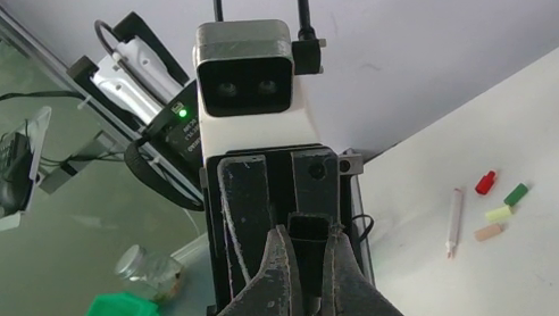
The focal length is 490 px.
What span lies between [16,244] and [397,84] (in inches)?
43.75

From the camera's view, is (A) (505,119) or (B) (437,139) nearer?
(A) (505,119)

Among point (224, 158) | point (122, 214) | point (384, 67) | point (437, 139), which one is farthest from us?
point (122, 214)

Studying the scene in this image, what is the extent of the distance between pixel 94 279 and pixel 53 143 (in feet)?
1.923

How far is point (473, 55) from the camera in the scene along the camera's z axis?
81.5cm

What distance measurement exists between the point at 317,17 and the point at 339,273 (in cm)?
74.2

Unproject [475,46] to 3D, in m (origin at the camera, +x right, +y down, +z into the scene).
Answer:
(0.330, -0.188, 0.806)

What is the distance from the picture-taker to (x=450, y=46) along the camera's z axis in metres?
0.809

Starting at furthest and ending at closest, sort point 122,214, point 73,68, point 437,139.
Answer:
1. point 122,214
2. point 437,139
3. point 73,68

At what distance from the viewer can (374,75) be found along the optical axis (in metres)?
0.847

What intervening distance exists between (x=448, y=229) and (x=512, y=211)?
3.25 inches

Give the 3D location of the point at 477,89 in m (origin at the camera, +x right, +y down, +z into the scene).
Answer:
(0.352, -0.122, 0.848)

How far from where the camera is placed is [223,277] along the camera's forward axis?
243 mm

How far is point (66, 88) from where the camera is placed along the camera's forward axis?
33.95 inches

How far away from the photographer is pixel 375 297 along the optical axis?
0.091 m

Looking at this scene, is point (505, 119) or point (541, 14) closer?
point (505, 119)

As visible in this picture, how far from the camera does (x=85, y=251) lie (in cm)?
135.2

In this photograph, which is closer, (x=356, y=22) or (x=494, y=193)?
(x=494, y=193)

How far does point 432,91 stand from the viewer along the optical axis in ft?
2.806

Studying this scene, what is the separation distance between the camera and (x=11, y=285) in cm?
145.1

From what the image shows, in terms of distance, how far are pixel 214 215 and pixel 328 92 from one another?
2.183 ft

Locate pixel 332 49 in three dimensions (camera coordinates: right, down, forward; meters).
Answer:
(0.090, -0.181, 0.826)

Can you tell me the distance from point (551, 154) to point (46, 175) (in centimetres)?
87.6
